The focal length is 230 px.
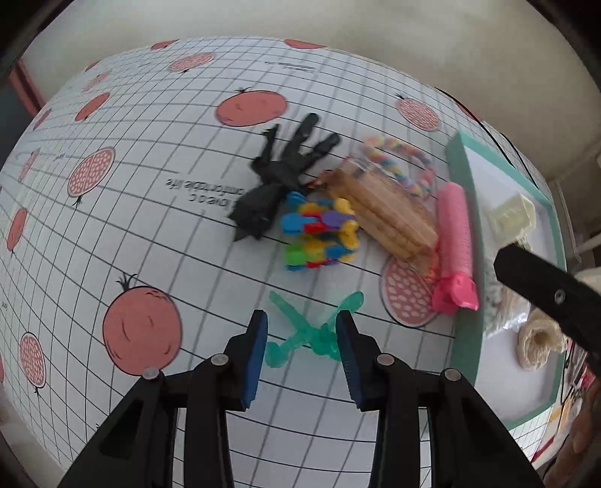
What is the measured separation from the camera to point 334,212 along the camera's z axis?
119mm

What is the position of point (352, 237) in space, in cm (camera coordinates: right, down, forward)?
(2.9, -1.2, 12.5)

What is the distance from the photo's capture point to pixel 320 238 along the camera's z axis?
125mm

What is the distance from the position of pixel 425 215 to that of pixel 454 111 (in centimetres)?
26.5

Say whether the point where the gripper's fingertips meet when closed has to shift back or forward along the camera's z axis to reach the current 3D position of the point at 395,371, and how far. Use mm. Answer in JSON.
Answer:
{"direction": "back", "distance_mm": 64}

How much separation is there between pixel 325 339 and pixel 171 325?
9.8 centimetres

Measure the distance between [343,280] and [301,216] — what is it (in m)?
0.055

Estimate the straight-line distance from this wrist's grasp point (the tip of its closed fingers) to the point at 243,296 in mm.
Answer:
37

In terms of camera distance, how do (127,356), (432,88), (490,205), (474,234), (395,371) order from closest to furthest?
(395,371) → (127,356) → (474,234) → (490,205) → (432,88)

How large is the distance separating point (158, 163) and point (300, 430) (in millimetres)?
233

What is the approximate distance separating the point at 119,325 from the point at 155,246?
65 mm

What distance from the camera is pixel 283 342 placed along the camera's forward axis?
0.134m

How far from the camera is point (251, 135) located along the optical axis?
0.176m

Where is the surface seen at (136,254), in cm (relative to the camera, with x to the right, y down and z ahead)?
(-11.9, -0.3, 13.8)

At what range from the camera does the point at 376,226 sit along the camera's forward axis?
0.457ft

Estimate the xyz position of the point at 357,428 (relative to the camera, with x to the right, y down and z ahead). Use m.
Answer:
(0.039, 0.114, 0.121)

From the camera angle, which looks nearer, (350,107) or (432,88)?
(350,107)

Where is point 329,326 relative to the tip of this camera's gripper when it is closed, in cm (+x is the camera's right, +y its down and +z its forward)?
(1.9, 0.7, 0.5)

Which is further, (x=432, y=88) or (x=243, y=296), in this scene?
(x=432, y=88)

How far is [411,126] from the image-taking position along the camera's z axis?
0.676ft

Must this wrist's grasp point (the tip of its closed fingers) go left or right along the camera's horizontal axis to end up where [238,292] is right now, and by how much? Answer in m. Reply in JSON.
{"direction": "left", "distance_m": 0.038}

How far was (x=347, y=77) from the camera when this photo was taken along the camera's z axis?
22.3 centimetres

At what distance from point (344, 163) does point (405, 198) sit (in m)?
0.048

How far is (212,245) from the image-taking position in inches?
5.75

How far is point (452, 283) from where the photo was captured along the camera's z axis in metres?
0.129

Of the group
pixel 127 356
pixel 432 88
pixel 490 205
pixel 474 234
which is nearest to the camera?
pixel 127 356

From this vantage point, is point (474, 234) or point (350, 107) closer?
point (474, 234)
